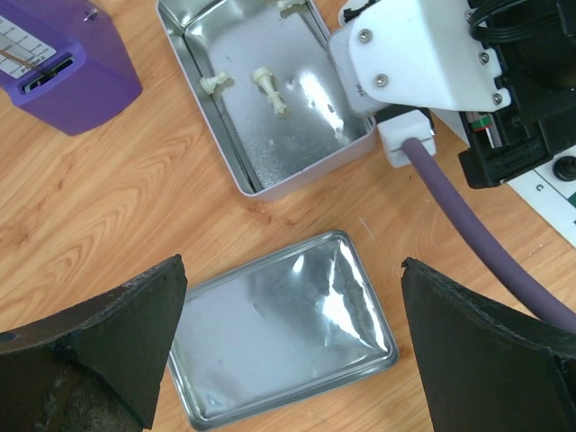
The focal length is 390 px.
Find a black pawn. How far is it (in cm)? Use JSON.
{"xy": [569, 168], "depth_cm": 29.0}
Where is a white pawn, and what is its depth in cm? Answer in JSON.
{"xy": [262, 76], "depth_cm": 33.3}
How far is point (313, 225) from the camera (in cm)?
33.6
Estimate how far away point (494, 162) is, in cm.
20.3
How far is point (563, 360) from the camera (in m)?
0.062
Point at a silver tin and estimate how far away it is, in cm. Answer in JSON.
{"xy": [283, 333], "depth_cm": 33.4}
